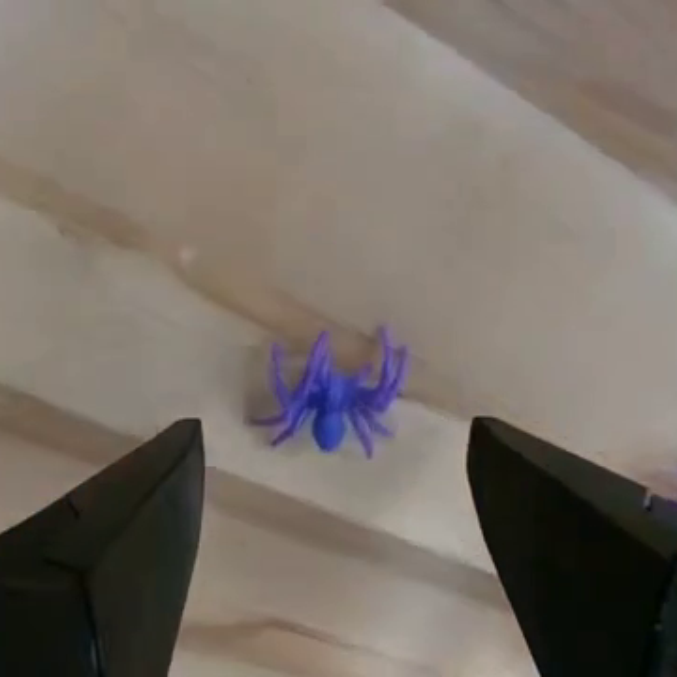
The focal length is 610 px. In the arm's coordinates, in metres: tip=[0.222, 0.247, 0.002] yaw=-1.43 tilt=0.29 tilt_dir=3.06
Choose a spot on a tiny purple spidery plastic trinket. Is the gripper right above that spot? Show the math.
Tiny purple spidery plastic trinket: at (333, 395)
Where the gripper would land: (346, 412)
Offset right in the image ~ -0.004 m
Offset up in the image ~ 0.004 m
Image right, in the arm's axes = (cos(yaw), sin(yaw)) = (cos(-1.43), sin(-1.43)) = (0.140, -0.990)
Image up, in the arm's axes = (-sin(yaw), cos(yaw)) = (0.990, 0.140)
Move = offset right * image right + offset up * image up = -0.004 * (0.140, -0.990) + 0.004 * (0.990, 0.140) = (0.003, 0.005) m
Goal = tip + move = (0.222, 0.247) + (0.003, 0.005) = (0.225, 0.252) m
Length of the move = sqrt(0.003**2 + 0.005**2) = 0.006 m
Lined up (within 0.02 m)? 0.006 < 0.02, so yes
